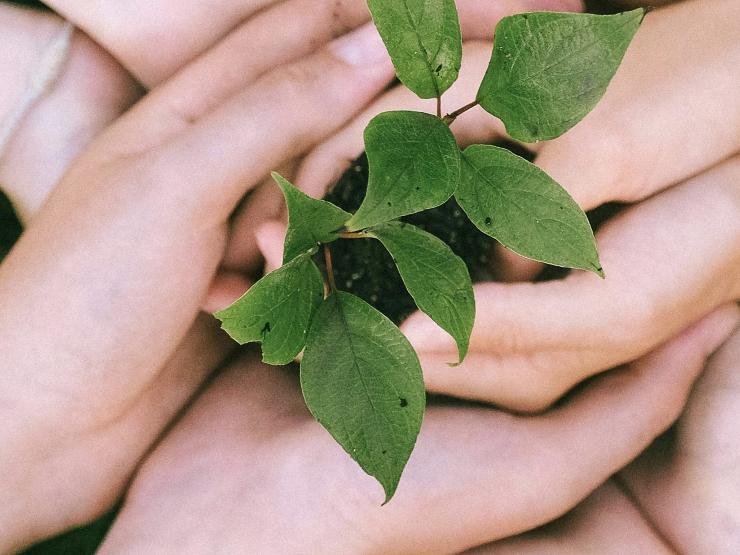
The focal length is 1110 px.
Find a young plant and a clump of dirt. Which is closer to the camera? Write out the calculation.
Young plant: pixel (415, 183), depth: about 27.9 cm
Clump of dirt: pixel (378, 263), depth: about 41.3 cm
Compare the depths: 27.9 < 41.3
Closer: young plant
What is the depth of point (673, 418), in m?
0.48
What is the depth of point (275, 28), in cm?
48.9
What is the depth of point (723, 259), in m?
0.46
